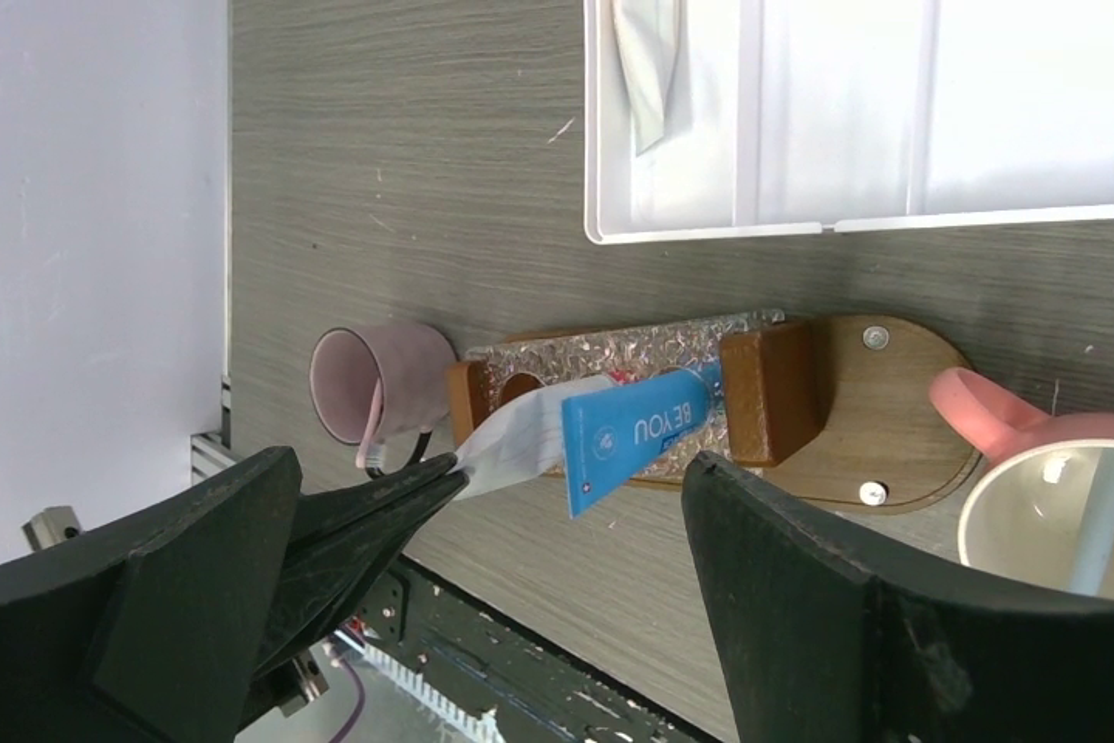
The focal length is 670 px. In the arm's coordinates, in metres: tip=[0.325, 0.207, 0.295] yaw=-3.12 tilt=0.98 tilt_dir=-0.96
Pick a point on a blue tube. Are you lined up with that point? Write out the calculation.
Blue tube: pixel (627, 421)
Spot straight below the gripper: (756, 385)
Gap right in the image: about -0.034 m
Gap up in the image: about -0.012 m
Image right, in the arm's axes = (cos(yaw), sin(yaw)) = (cos(-3.12), sin(-3.12)) = (-1.000, -0.022)
Image up, in the arm's axes = (-sin(yaw), cos(yaw)) = (0.022, -1.000)
Move = gap right * image right + gap up * image up = -0.034 * (-1.000, -0.022) + (-0.012) * (0.022, -1.000) = (0.034, 0.013) m
Goal = tip + move = (0.325, 0.207) + (0.034, 0.013) = (0.359, 0.220) m
Distance to move = sqrt(0.034^2 + 0.013^2) = 0.036 m
Lined up (within 0.02 m)? 0.036 >= 0.02, so no
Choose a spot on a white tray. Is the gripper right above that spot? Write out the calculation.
White tray: pixel (873, 115)
Spot straight below the gripper: (756, 385)
Gap right in the image: about 0.021 m
Gap up in the image: about 0.128 m
Image right, in the arm's axes = (cos(yaw), sin(yaw)) = (cos(-3.12), sin(-3.12)) = (-1.000, -0.022)
Image up, in the arm's axes = (-sin(yaw), cos(yaw)) = (0.022, -1.000)
Move = gap right * image right + gap up * image up = 0.021 * (-1.000, -0.022) + 0.128 * (0.022, -1.000) = (-0.018, -0.128) m
Goal = tip + move = (0.325, 0.207) + (-0.018, -0.128) = (0.307, 0.079) m
Distance to move = sqrt((-0.018)^2 + (-0.128)^2) = 0.129 m
Lined up (within 0.02 m)? 0.129 >= 0.02, so no
